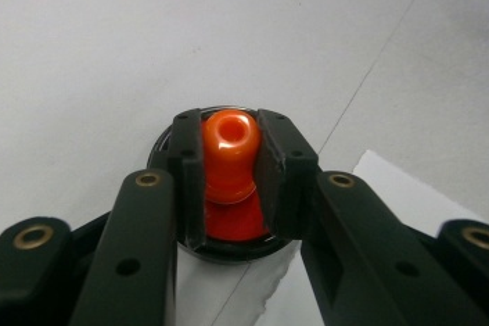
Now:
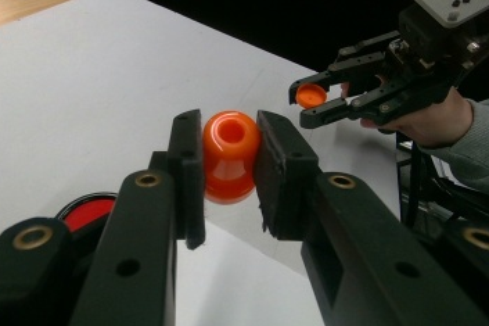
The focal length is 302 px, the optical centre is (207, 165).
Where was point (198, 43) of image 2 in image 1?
out of view
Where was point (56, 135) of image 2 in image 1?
[153, 22]
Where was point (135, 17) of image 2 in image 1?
out of view
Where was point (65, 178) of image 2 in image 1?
[169, 83]
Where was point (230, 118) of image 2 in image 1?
moved
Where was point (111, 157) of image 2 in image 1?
[232, 55]
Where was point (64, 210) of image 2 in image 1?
[171, 130]
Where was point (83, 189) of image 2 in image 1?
[195, 101]
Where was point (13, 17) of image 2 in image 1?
out of view
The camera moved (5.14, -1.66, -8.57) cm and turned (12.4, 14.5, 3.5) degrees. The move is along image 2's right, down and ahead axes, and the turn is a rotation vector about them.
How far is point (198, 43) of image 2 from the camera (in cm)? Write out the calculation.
In image 1: out of view, so can't triangulate
Depth: about 43.8 cm
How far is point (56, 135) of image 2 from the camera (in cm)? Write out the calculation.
In image 1: (153, 22)
Lens distortion: small
Without the rotation = (153, 22) rotated by (-12.4, -14.5, -3.5) degrees = (69, 94)
Shift in y = 94 - 135 = -41 px
Pixels from centre = 94 - 165 = -71 px
Depth = (focal length * move down - pixels from centre * move ahead) / shift = (302 * (-1.66) - (-71) * (-8.57)) / (-41) = (-501.32 - 608.47) / (-41) = -1109.79 / (-41) = 27.1 cm
